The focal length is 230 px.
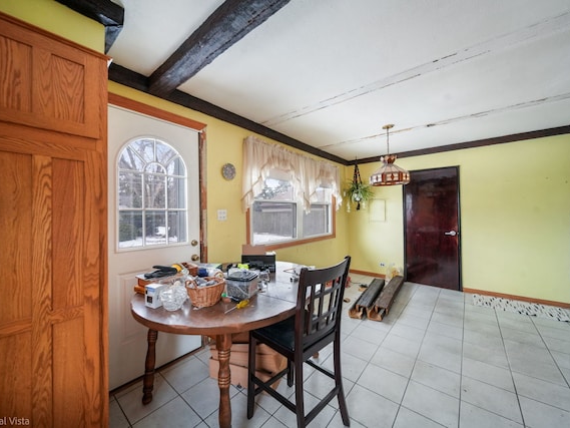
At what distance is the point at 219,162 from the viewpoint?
2359mm

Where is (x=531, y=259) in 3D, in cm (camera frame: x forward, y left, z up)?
(326, -342, -63)

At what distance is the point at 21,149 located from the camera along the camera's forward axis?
89 centimetres

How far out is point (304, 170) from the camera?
3.46 meters

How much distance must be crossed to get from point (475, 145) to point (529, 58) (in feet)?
7.16

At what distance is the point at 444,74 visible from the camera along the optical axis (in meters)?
1.84

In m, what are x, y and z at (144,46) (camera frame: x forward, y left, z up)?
(1.49, 0.94, 1.11)

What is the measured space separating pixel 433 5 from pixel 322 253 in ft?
10.8

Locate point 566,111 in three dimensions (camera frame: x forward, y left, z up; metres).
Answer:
(2.55, -3.05, 1.11)

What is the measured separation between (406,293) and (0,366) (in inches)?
165

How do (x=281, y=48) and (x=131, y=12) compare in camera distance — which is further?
(x=281, y=48)

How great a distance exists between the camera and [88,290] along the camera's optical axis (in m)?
1.05

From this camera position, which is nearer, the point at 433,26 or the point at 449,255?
the point at 433,26

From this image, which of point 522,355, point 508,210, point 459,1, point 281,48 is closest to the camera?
point 459,1

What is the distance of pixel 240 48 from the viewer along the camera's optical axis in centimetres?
152

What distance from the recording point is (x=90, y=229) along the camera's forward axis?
1.05 metres

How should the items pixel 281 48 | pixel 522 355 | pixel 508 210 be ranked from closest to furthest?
1. pixel 281 48
2. pixel 522 355
3. pixel 508 210

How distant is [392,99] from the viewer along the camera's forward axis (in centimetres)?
223

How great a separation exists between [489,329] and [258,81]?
350cm

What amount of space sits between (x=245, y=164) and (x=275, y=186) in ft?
2.43

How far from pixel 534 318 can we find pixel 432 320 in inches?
47.9

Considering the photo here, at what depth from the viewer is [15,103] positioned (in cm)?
87

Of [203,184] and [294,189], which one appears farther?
[294,189]
